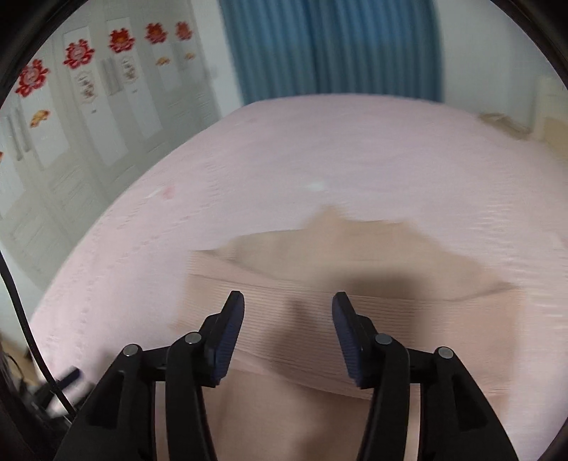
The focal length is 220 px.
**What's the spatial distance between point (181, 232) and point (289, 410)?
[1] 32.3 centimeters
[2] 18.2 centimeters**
1

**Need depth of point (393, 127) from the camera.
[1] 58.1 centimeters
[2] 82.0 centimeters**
1

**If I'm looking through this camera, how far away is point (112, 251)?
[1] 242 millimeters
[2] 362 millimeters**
2

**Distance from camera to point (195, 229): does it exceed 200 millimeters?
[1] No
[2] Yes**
2

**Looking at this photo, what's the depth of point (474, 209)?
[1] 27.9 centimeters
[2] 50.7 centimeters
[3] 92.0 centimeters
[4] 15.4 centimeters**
1

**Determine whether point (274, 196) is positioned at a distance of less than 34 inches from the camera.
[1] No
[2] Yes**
2

